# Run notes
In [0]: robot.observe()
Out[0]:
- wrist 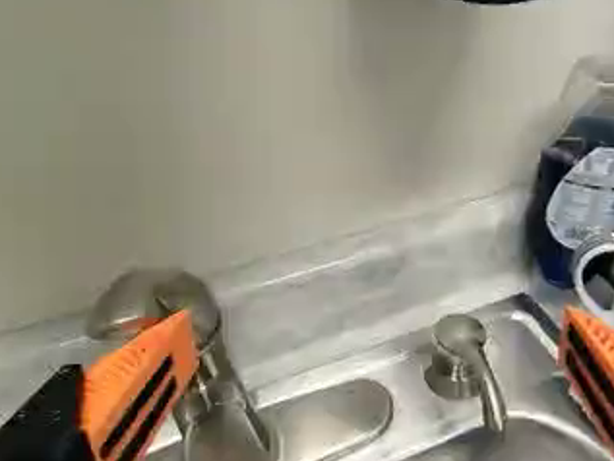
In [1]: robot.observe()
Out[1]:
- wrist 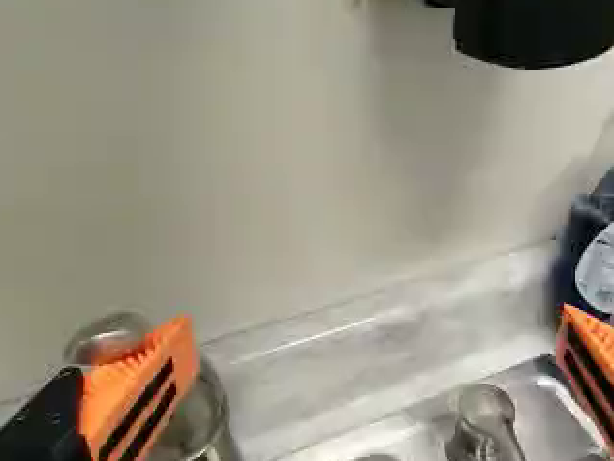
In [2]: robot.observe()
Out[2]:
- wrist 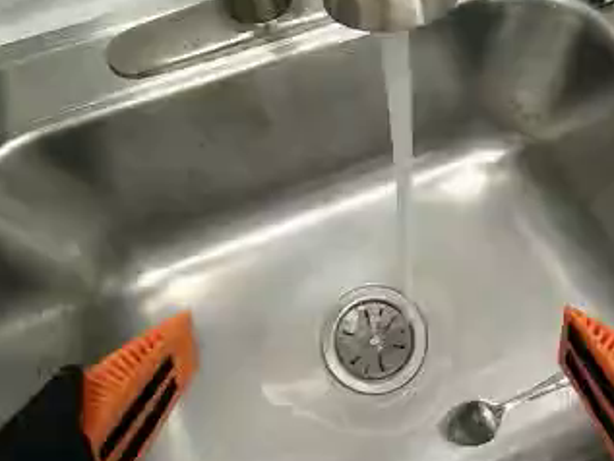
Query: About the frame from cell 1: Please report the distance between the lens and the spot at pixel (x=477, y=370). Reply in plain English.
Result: From where the picture was taken, the spot at pixel (x=477, y=370) is about 430 millimetres away.
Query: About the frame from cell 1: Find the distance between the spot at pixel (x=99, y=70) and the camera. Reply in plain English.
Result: The estimated depth of the spot at pixel (x=99, y=70) from the camera is 242 millimetres.
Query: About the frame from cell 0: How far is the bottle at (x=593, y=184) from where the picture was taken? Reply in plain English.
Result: The distance between the camera and the bottle at (x=593, y=184) comes out to 350 millimetres.
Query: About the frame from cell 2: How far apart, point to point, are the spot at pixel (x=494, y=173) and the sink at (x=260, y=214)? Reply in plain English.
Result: The spot at pixel (x=494, y=173) and the sink at (x=260, y=214) sit about 278 millimetres from each other.
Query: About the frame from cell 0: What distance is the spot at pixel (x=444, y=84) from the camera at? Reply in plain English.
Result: The z-distance from the camera to the spot at pixel (x=444, y=84) is 348 millimetres.
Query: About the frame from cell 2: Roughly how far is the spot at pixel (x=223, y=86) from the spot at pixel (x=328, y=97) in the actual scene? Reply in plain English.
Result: Going straight from the spot at pixel (x=223, y=86) to the spot at pixel (x=328, y=97) covers 97 millimetres.
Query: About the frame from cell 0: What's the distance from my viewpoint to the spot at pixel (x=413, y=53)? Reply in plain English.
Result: The spot at pixel (x=413, y=53) appears at a camera distance of 325 millimetres.
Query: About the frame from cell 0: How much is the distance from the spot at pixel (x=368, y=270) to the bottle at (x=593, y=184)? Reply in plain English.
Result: The distance of the spot at pixel (x=368, y=270) from the bottle at (x=593, y=184) is about 204 millimetres.
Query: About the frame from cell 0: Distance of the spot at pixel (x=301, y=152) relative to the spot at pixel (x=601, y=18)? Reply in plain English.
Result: Measured point to point, the spot at pixel (x=601, y=18) and the spot at pixel (x=301, y=152) are 271 millimetres apart.
